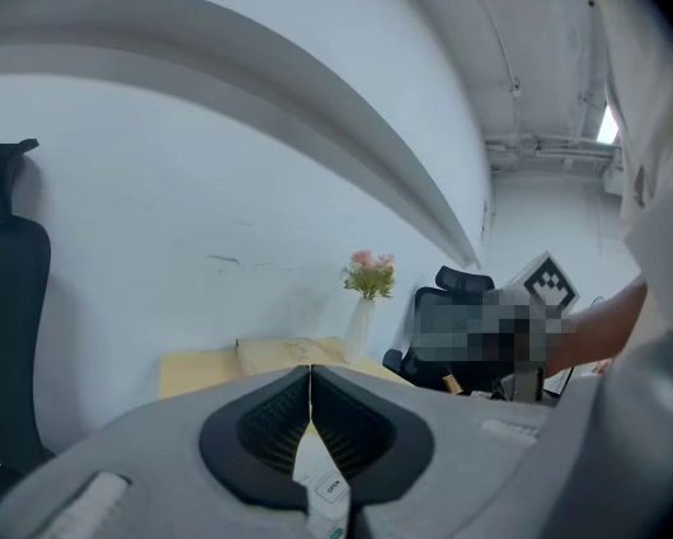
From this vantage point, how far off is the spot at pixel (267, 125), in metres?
0.425 metres
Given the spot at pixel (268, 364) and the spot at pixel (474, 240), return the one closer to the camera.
the spot at pixel (268, 364)
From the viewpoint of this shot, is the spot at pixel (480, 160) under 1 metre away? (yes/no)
no
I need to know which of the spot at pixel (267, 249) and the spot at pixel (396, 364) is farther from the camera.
the spot at pixel (396, 364)
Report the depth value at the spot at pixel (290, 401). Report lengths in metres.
0.078 metres
